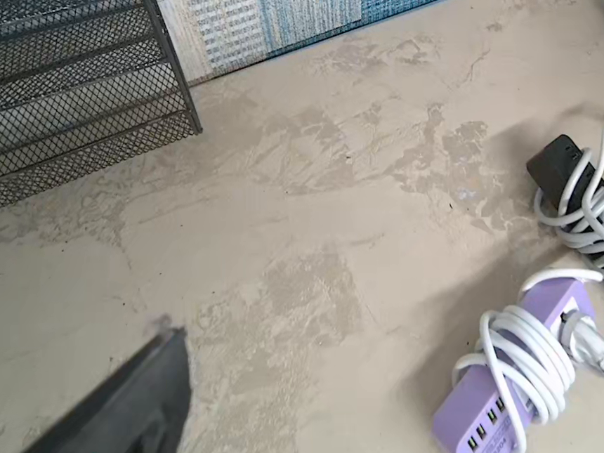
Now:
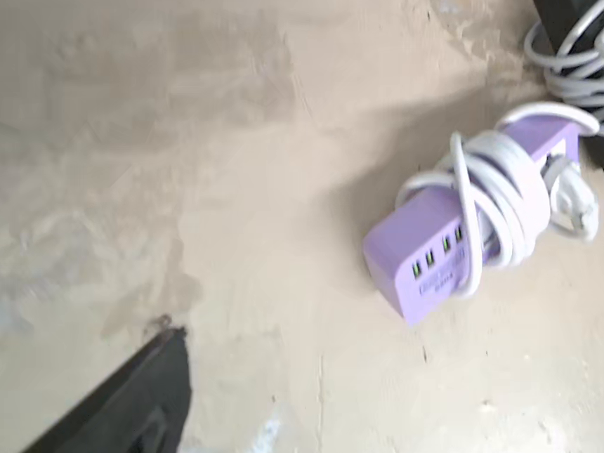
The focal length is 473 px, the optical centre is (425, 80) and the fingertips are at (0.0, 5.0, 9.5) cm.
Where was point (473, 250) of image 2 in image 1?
[514, 416]
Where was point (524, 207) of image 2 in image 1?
[545, 371]
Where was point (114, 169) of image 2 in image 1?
[246, 406]
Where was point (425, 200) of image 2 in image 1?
[470, 379]
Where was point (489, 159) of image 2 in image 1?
[511, 335]
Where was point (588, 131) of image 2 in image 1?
[595, 280]
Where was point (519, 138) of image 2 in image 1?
[533, 307]
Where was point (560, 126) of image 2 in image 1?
[566, 285]
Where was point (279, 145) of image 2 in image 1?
[356, 354]
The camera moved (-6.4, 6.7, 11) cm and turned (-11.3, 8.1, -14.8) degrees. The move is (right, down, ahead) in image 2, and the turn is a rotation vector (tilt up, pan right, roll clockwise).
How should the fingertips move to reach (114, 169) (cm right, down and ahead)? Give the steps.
Same point in image 1: (246, 406)
Lens distortion: small, but non-square pixels can throw off triangulation
Depth ≈ 26.4 cm
Right of the camera ≈ -17.3 cm
Down from the camera ≈ 4.7 cm
Offset = (right, down, depth) − fingertips = (-17.3, 4.7, 26.4) − (0.0, 5.0, 9.5) = (-17.3, -0.3, 16.9) cm
Would closing now pinch that exact spot? no
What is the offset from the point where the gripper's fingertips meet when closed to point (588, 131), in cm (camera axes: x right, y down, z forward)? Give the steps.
Same point in image 1: (595, 280)
Lens distortion: small
With the camera's turn undone = (595, 280) rotated by (11.3, -8.1, 14.8) degrees = (476, 198)
Parallax in x = 476 − 588 = -112 px
Pixels from centre = 476 − 425 = 51 px
Depth = (focal length × move right − pixels from centre × move ahead) ÷ parallax = (473 × (-6.4) − 51 × 11) ÷ (-112) = (-3027.2 − 561) ÷ (-112) = -3588.2 ÷ (-112) = 32.0 cm
Right of the camera ≈ 11.1 cm
Down from the camera ≈ 3.2 cm
Offset = (right, down, depth) − fingertips = (11.1, 3.2, 32.0) − (0.0, 5.0, 9.5) = (11.1, -1.8, 22.5) cm
Would closing now pinch that exact spot? no
